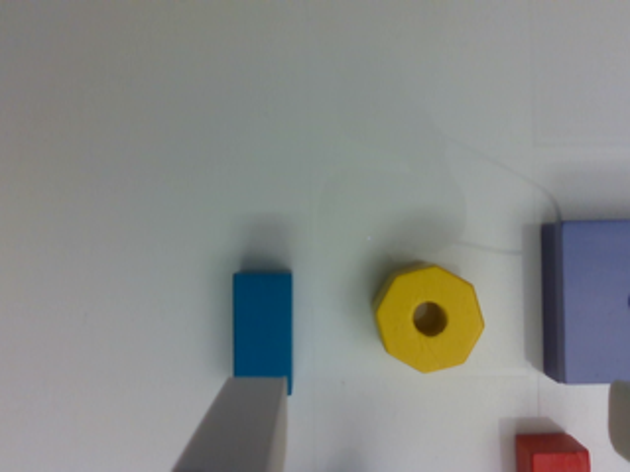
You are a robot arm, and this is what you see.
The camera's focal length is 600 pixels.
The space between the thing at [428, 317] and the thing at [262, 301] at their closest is 0.041m.
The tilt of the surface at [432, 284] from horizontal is 2°.
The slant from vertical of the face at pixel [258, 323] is 89°.
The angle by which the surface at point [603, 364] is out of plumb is 88°.
